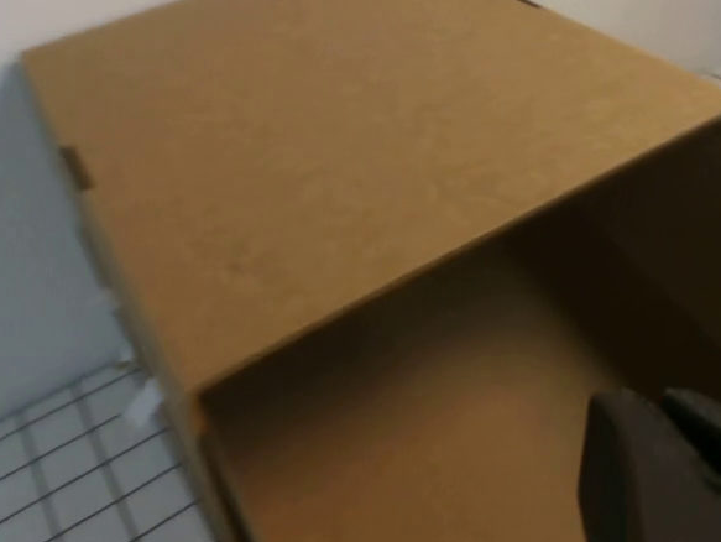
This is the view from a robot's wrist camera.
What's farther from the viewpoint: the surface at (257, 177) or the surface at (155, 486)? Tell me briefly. It's the surface at (155, 486).
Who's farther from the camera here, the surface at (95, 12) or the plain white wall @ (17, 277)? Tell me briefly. The plain white wall @ (17, 277) is the more distant one.
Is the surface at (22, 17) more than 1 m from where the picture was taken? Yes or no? no
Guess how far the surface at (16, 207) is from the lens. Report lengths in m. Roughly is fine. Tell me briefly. Roughly 0.55 m from the viewpoint.
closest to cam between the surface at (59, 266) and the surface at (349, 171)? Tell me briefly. The surface at (349, 171), it seems.
